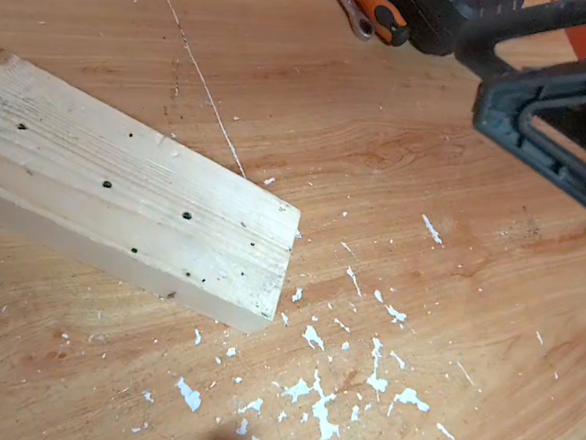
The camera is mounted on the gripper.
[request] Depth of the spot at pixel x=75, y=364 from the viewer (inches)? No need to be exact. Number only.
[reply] 12
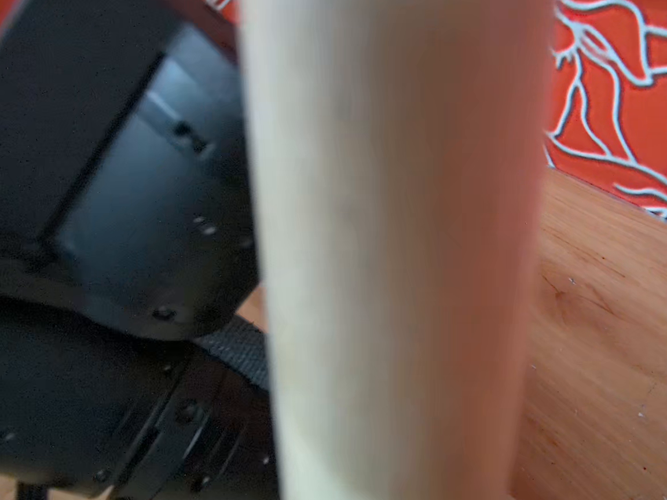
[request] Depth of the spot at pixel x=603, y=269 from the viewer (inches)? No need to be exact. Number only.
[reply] 13
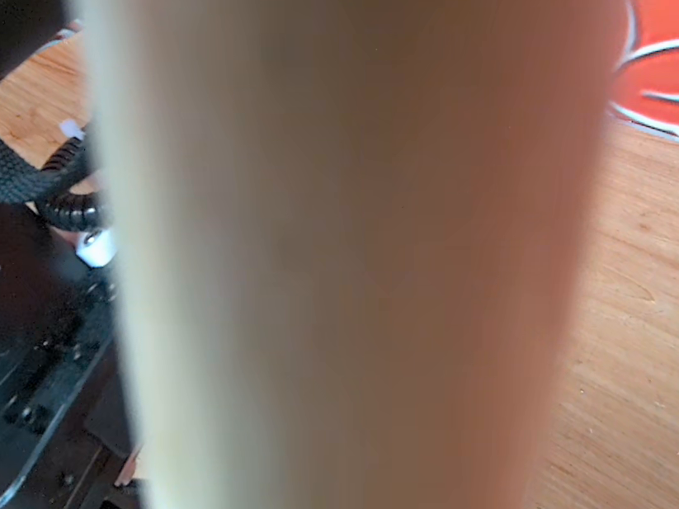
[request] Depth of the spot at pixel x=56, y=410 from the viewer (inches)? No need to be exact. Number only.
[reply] 5
